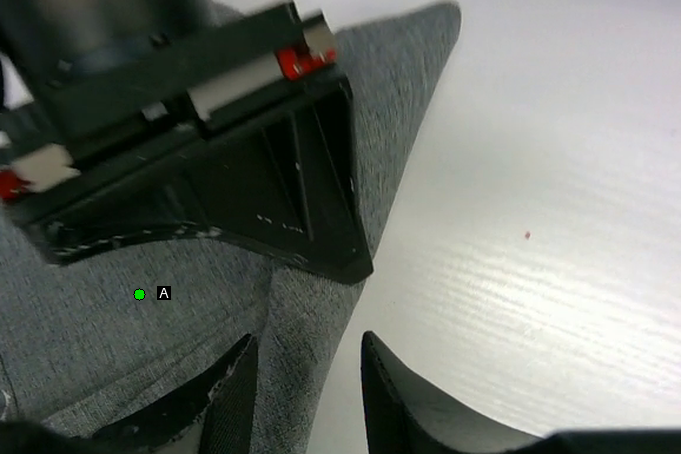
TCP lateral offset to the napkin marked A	0.08 meters left
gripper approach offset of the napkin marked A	0.06 meters
